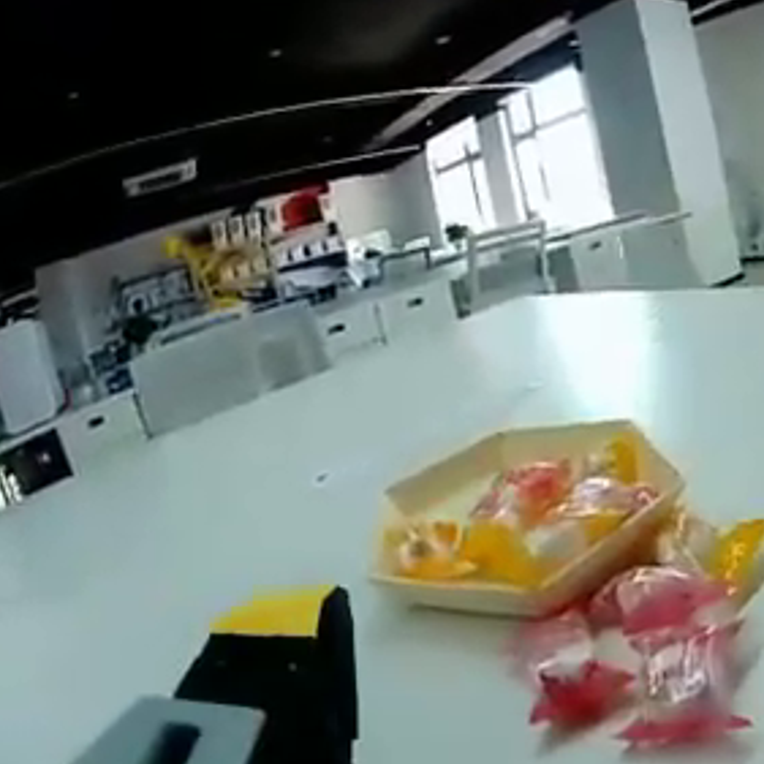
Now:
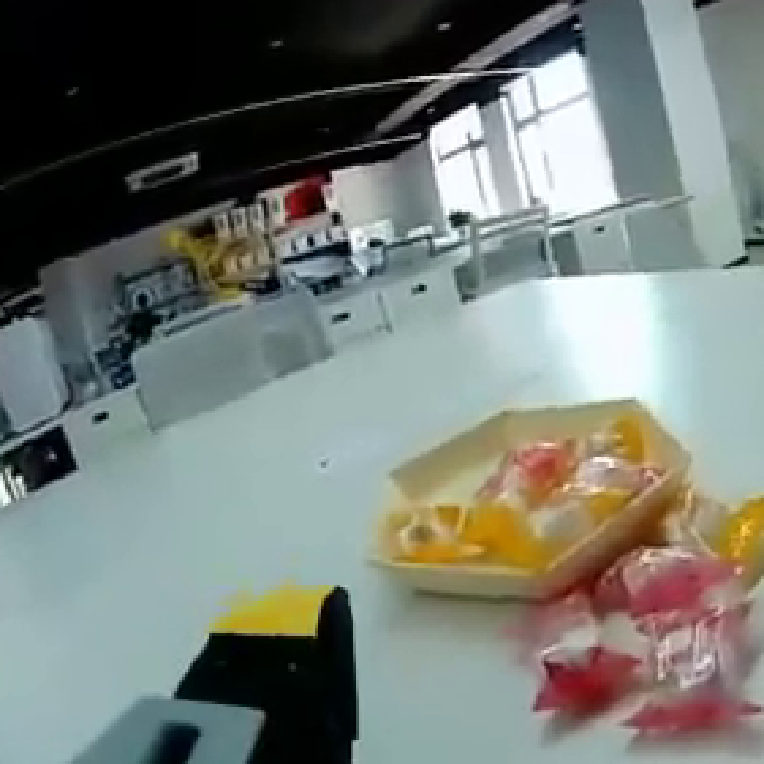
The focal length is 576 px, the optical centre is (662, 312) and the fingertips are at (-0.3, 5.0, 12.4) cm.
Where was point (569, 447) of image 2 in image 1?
[565, 467]
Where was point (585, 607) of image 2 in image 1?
[580, 624]
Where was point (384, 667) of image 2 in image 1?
[384, 674]
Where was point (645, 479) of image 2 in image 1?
[639, 500]
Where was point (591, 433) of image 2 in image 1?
[586, 453]
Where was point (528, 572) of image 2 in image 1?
[522, 589]
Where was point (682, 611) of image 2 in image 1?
[674, 628]
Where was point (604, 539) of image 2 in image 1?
[598, 559]
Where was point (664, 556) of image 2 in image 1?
[657, 575]
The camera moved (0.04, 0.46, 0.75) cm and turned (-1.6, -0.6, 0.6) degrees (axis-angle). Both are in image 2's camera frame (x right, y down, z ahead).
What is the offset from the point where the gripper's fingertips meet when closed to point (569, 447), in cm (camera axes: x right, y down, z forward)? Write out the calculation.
In image 1: (565, 467)
Lens distortion: small
With the camera's turn undone = (565, 467) rotated by (1.6, 0.6, -0.6) degrees = (573, 451)
Parallax in x = 573 - 569 = 4 px, too small to triangulate
Depth by eye ≈ 37.6 cm
Right of the camera ≈ -6.2 cm
Down from the camera ≈ 9.1 cm
From the fingertips = (right, down, depth) - fingertips = (-6.2, 9.1, 37.6) - (-0.3, 5.0, 12.4) = (-5.9, 4.1, 25.2) cm
Is that point where the fingertips would close? no
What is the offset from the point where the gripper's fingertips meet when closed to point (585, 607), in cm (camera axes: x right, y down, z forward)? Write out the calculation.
In image 1: (580, 624)
Lens distortion: too large to triangulate
Depth by eye ≈ 22.6 cm
Right of the camera ≈ -3.3 cm
Down from the camera ≈ 12.9 cm
From the fingertips = (right, down, depth) - fingertips = (-3.3, 12.9, 22.6) - (-0.3, 5.0, 12.4) = (-3.0, 7.9, 10.2) cm
Is that point where the fingertips would close? no
